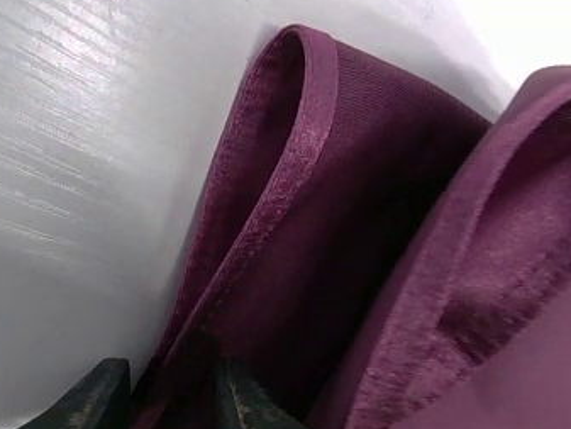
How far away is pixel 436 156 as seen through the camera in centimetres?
16.7

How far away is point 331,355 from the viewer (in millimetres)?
168

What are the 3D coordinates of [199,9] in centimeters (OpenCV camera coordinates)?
(-1.7, -3.9, 13.0)

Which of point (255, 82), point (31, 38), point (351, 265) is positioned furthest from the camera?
point (351, 265)

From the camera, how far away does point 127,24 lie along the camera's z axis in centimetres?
12.3

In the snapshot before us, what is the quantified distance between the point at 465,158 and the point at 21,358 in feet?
0.382

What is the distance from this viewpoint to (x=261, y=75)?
137 millimetres

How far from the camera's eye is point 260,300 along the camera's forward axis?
149 millimetres

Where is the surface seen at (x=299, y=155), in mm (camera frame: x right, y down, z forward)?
(2, -11, 133)

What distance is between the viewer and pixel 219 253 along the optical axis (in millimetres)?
141

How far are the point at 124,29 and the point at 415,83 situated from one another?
65 mm

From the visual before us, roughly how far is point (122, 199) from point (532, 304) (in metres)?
0.111

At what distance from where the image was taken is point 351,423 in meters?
0.131

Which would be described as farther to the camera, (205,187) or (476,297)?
(476,297)

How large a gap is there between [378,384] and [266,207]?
0.041m

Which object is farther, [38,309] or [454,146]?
[454,146]

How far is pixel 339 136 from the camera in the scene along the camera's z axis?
0.472 ft

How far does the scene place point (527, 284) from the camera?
0.580 ft

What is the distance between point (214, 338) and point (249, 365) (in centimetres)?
1.4

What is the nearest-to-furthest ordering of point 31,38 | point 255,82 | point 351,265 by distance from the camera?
point 31,38, point 255,82, point 351,265

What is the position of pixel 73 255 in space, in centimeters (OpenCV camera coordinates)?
(-4.3, 0.8, 12.9)

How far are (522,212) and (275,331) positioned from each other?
0.066 meters
